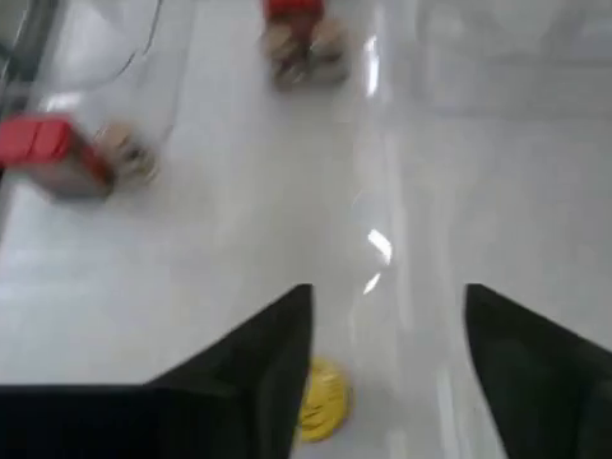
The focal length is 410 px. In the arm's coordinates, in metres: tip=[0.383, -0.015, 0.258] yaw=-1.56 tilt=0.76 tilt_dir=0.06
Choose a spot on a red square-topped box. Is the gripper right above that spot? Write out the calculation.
Red square-topped box: at (40, 147)
Going straight down, the gripper lands at: (385, 380)
Error right in the picture ≈ -0.292 m
Error up in the picture ≈ 0.182 m
Picture right, in the arm's axes = (cos(yaw), sin(yaw)) = (cos(-1.56), sin(-1.56)) = (0.011, -1.000)
Picture up, in the arm's axes = (-sin(yaw), cos(yaw)) = (1.000, 0.011)
Move = error right × picture right + error up × picture up = -0.292 × (0.011, -1.000) + 0.182 × (1.000, 0.011) = (0.179, 0.294) m
Goal = tip + move = (0.383, -0.015) + (0.179, 0.294) = (0.562, 0.279) m
Distance to move = √(0.179² + 0.294²) = 0.344 m
Lined up (within 0.02 m)? 0.344 ≥ 0.02, so no
